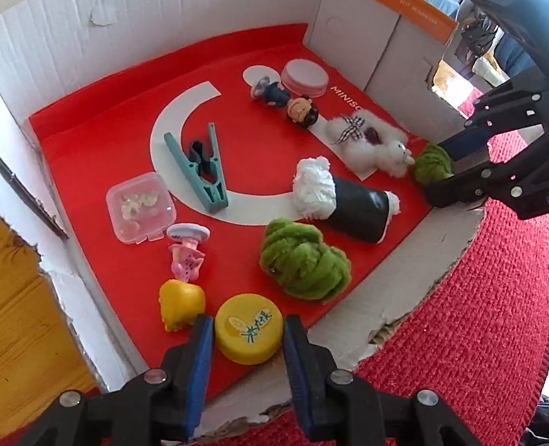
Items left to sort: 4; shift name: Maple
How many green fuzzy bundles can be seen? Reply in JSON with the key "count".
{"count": 2}
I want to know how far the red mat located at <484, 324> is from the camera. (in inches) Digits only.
6.6
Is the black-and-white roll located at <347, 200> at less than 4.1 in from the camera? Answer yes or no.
No.
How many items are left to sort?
There are 4 items left to sort.
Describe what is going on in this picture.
An open cardboard box with a red base holds a mix of small items, such as little figures, a clip and fuzzy objects. Black gripper fingers reach in from the bottom edge, and another black gripper reaches in from the right. Red textured fabric lies beside the box.
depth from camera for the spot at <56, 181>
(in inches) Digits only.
5.6
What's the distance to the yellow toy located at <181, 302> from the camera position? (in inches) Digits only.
4.5
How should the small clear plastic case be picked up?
Gently by its sides, keeping it level.
